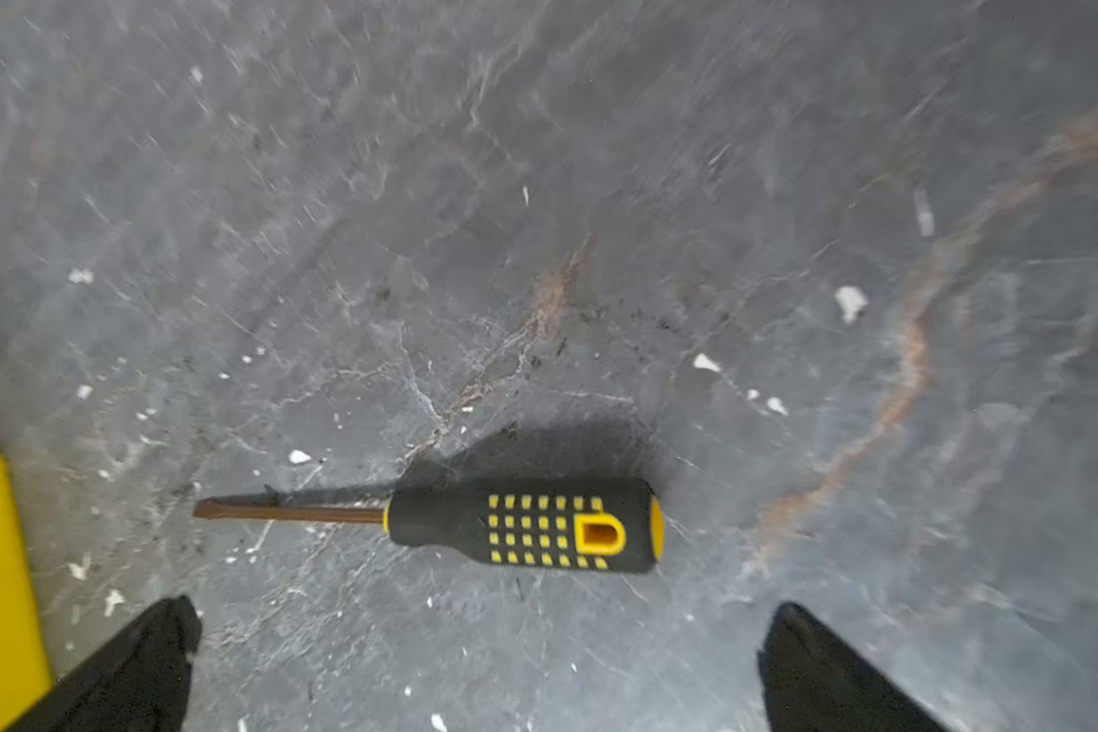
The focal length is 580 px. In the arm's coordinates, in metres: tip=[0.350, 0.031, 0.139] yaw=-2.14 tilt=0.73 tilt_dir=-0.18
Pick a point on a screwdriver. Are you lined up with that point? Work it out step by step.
Screwdriver: at (593, 526)
Spot straight below the gripper: (572, 525)
Gap right in the image ≈ 0.006 m
Gap up in the image ≈ -0.001 m
Image right, in the arm's axes = (cos(yaw), sin(yaw)) = (cos(-2.14), sin(-2.14)) = (-0.539, -0.842)
Image up, in the arm's axes = (-sin(yaw), cos(yaw)) = (0.842, -0.539)
Move = gap right × image right + gap up × image up = 0.006 × (-0.539, -0.842) + (-0.001) × (0.842, -0.539) = (-0.004, -0.005) m
New position = tip + move = (0.350, 0.031) + (-0.004, -0.005) = (0.346, 0.026) m
Distance to move = √((-0.004)² + (-0.005)²) = 0.006 m
Lined up (within 0.02 m)? 0.006 < 0.02, so yes
